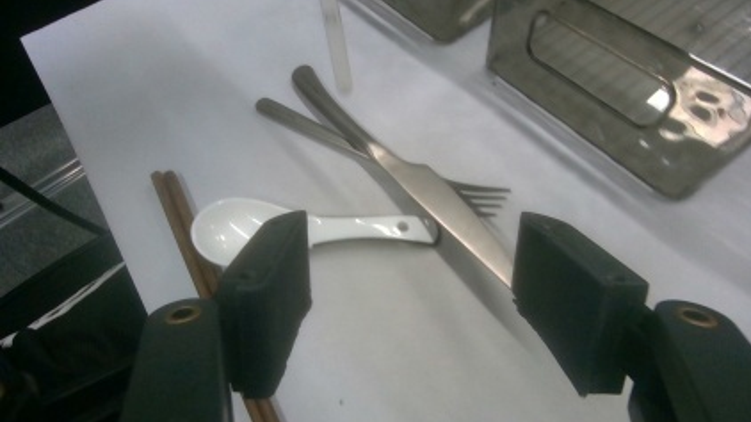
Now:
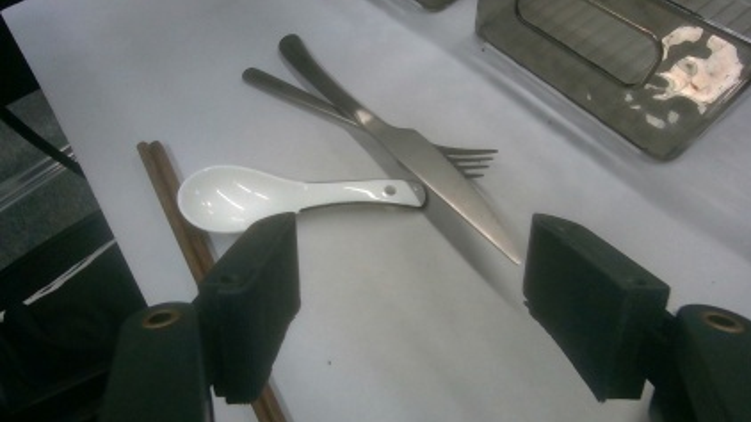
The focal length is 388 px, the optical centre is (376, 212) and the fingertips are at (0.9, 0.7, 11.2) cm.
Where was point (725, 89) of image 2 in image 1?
[735, 134]
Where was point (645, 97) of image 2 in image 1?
[657, 137]
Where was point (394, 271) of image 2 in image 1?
[406, 309]
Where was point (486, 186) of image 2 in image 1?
[499, 224]
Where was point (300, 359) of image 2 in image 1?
[311, 398]
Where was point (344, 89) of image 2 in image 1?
[357, 122]
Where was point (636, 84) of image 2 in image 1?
[649, 125]
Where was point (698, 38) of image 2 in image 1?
[707, 85]
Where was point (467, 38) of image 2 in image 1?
[478, 71]
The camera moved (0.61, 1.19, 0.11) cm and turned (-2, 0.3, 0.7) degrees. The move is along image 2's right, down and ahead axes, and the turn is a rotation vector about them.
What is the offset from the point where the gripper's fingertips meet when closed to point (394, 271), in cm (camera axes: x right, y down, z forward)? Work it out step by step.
Match in image 1: (406, 309)
Lens distortion: small
Without the rotation = (406, 309) rotated by (2, -0.3, -0.7) degrees = (405, 294)
Disparity in y = 294 - 271 = 23 px
Pixels from centre = 294 - 212 = 82 px
Depth = (focal length · move down - pixels from centre · move ahead) / disparity = (388 · 1.19 - 82 · 0.11) / 23 = (461.72 - 9.02) / 23 = 452.7 / 23 = 19.7 cm
Right of the camera = (x - centre x) · depth / focal length = (394 - 376) · 19.7 / 388 = 0.9 cm
Down from the camera = (y - centre y) · depth / focal length = (271 - 212) · 19.7 / 388 = 3.0 cm
From the fingertips = (right, down, depth) - fingertips = (0.9, 3.0, 19.7) - (0.9, 0.7, 11.2) = (0.0, 2.3, 8.5) cm
Between the fingers? no
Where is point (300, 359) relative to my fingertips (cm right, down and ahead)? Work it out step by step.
Match in image 1: (311, 398)
Lens distortion: small
Without the rotation = (311, 398) rotated by (2, -0.3, -0.7) degrees = (312, 383)
Disparity in y = 383 - 359 = 24 px
Pixels from centre = 383 - 212 = 171 px
Depth = (focal length · move down - pixels from centre · move ahead) / disparity = (388 · 1.19 - 171 · 0.11) / 24 = (461.72 - 18.81) / 24 = 442.91 / 24 = 18.5 cm
Right of the camera = (x - centre x) · depth / focal length = (300 - 376) · 18.5 / 388 = -3.6 cm
Down from the camera = (y - centre y) · depth / focal length = (359 - 212) · 18.5 / 388 = 7.0 cm
From the fingertips = (right, down, depth) - fingertips = (-3.6, 7.0, 18.5) - (0.9, 0.7, 11.2) = (-4.5, 6.3, 7.3) cm
Between the fingers? no
